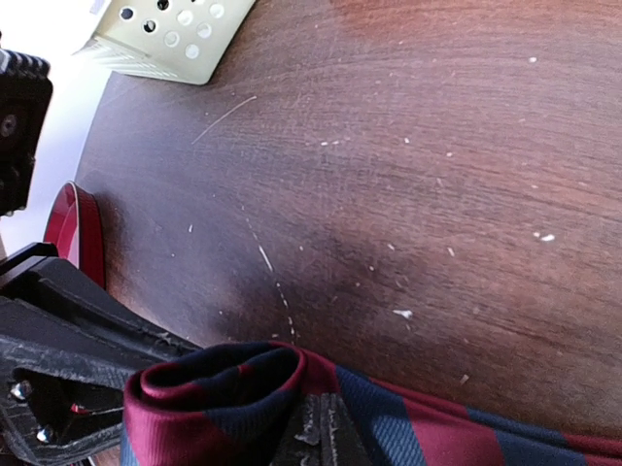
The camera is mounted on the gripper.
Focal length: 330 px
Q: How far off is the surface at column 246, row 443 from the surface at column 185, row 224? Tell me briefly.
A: Around 13.4 centimeters.
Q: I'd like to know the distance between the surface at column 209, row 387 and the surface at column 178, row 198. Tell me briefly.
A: ~13.8 centimeters
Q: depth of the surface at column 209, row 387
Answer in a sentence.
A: That's 6.9 centimeters.
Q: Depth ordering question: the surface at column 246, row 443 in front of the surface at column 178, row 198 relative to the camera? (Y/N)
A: Y
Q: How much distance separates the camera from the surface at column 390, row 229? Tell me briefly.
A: Around 10.3 centimeters.
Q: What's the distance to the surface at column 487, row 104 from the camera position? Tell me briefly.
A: Depth: 9.0 centimeters.
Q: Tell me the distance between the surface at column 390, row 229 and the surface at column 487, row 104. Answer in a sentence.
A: It's about 5.2 centimeters.
